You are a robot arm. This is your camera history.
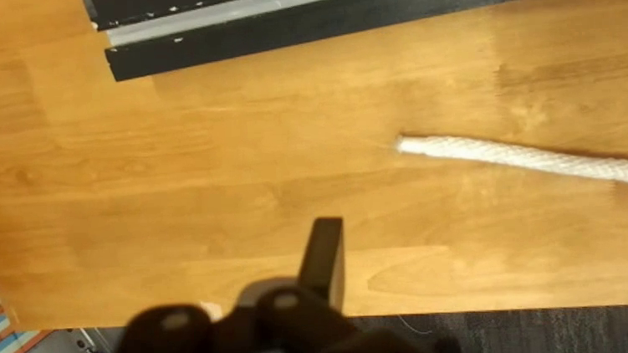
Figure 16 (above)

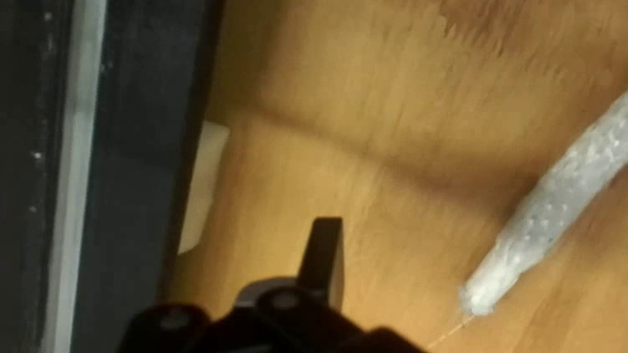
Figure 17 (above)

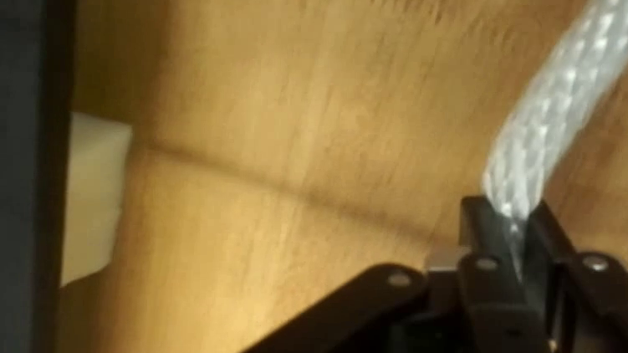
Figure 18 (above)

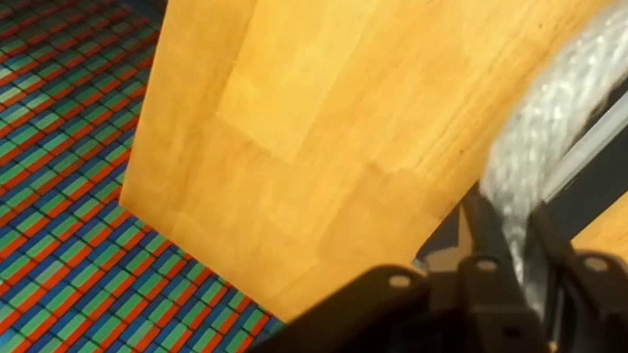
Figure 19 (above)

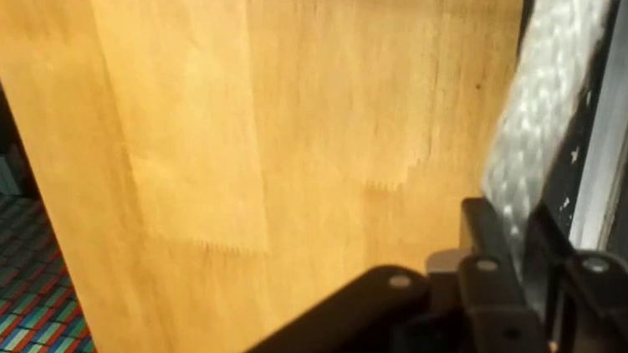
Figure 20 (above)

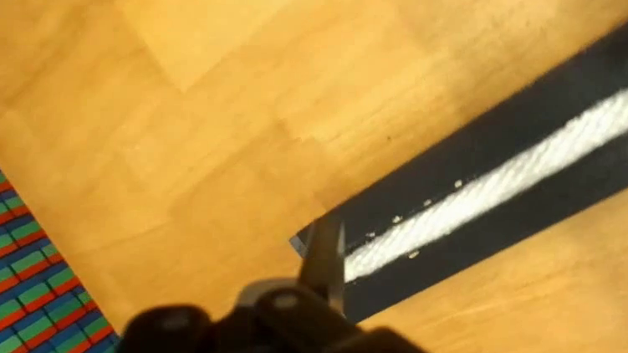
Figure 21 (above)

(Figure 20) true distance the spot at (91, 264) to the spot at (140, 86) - 15.0 centimeters
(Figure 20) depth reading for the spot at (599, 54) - 17.5 centimeters
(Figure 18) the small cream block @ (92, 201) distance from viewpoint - 20.1 centimeters
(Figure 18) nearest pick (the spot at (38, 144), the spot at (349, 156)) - the spot at (38, 144)
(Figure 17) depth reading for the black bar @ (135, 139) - 18.3 centimeters
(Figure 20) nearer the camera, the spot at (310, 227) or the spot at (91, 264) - the spot at (310, 227)
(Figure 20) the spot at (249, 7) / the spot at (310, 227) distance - 12.0 centimeters
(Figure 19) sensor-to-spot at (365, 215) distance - 52.3 centimeters
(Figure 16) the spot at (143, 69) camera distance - 50.4 centimeters
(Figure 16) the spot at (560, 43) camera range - 44.5 centimeters
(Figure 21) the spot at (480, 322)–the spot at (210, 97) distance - 24.4 centimeters
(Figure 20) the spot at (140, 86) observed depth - 31.8 centimeters
